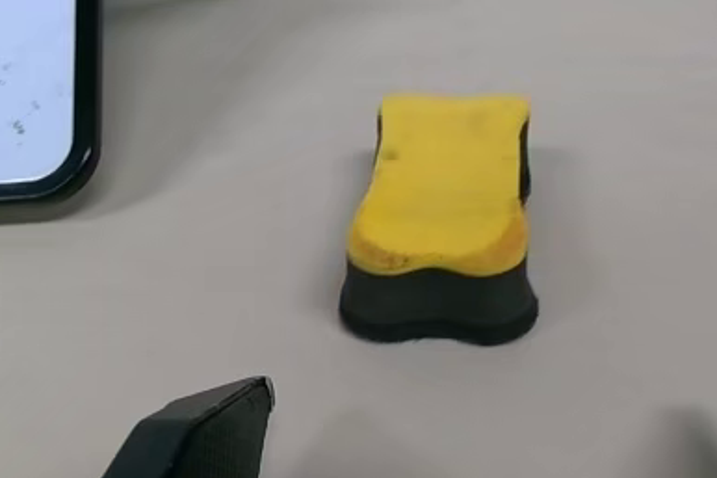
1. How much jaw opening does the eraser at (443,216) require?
3.1 cm
